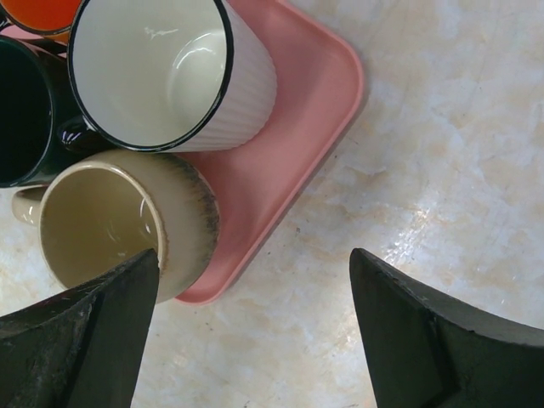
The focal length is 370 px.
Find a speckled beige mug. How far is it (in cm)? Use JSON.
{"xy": [127, 203], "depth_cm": 24.4}
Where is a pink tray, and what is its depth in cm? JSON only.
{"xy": [257, 174], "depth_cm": 26.7}
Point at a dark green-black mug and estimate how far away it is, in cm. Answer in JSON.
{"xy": [9, 129], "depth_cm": 24.9}
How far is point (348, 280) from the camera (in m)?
0.261
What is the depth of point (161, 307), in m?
0.306
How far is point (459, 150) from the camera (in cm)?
23.1
